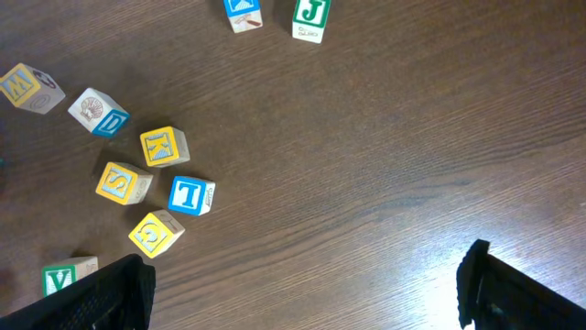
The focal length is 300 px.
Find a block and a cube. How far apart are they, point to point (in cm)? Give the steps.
Block: pixel (101, 115), depth ≈ 26.8 cm
Cube: pixel (124, 181), depth ≈ 26.6 cm
Gap in the image plane ≈ 6.5 cm
Depth gap = 26.8 - 26.6 = 0.2 cm
Straight-line distance = sqrt(gap in the image plane^2 + depth gap^2) = sqrt(6.5^2 + 0.2^2) = 6.5 cm
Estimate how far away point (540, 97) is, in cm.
29.8
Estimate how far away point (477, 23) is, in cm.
30.3
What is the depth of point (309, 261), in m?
0.291
